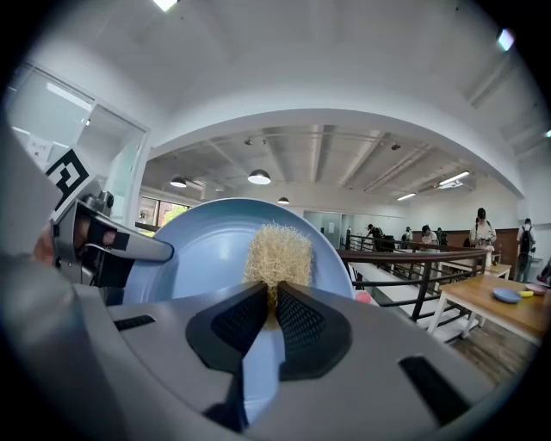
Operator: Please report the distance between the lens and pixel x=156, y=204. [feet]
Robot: The depth is 14.1 ft.
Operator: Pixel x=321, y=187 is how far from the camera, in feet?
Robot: About 20.9 ft from the camera.
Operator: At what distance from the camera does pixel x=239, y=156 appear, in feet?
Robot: Depth: 13.9 ft.
